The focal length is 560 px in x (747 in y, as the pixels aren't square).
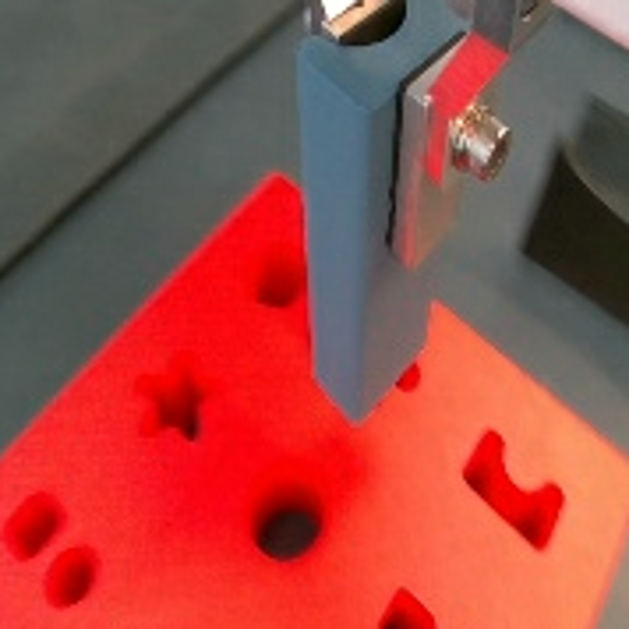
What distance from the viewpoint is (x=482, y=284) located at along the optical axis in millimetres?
353

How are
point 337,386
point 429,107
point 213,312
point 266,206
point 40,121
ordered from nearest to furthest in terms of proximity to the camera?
point 429,107, point 337,386, point 213,312, point 266,206, point 40,121

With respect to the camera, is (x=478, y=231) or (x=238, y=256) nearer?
(x=238, y=256)

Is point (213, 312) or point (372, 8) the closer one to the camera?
point (372, 8)

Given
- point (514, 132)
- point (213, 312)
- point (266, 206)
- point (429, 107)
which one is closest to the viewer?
point (429, 107)

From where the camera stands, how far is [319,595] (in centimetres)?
22.2

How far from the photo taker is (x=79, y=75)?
372mm

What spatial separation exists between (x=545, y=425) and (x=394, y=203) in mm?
165

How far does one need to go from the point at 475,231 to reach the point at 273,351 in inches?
6.84

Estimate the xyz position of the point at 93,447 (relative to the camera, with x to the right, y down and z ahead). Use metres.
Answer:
(-0.097, 0.044, 0.250)

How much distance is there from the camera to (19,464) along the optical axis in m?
0.247

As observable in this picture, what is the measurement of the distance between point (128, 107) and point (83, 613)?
10.46 inches

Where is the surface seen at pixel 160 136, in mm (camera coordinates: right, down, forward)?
(-111, -97, 409)

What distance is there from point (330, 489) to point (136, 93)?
269 millimetres

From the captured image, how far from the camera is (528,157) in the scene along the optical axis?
40.4 centimetres

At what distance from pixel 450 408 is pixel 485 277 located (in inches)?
4.70

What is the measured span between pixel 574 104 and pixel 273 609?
377mm

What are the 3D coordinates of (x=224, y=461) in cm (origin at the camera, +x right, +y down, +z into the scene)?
(-3.9, 4.8, 24.7)

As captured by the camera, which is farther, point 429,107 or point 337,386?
point 337,386

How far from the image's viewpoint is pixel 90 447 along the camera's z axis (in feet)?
0.821

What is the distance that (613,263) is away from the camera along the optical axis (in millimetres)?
322

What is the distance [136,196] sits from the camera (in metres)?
0.383

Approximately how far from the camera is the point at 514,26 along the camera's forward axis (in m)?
0.091
